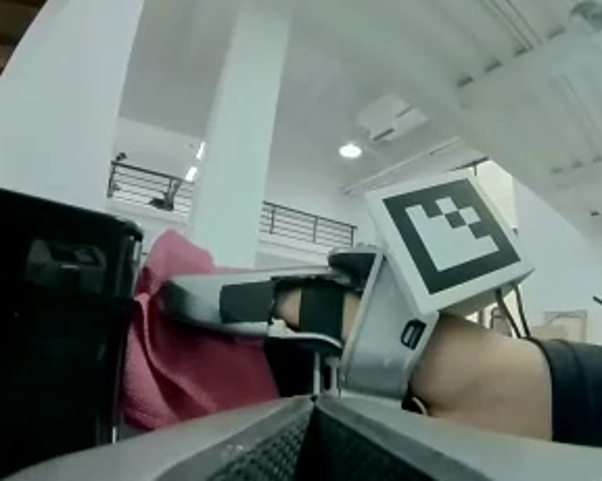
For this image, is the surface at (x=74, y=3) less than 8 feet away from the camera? Yes.
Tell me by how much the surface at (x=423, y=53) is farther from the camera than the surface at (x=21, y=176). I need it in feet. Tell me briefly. Roughly 2.0 feet.
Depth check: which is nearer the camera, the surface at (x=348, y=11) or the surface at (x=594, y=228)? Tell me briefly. The surface at (x=348, y=11) sits closer.
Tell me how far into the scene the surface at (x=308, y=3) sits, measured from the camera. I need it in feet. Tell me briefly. 4.6 feet, roughly.
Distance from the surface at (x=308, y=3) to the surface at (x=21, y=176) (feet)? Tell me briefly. Estimated: 5.5 feet.
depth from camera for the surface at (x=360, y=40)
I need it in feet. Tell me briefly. 5.2 feet from the camera.
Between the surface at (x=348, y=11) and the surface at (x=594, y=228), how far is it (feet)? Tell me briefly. 15.3 feet
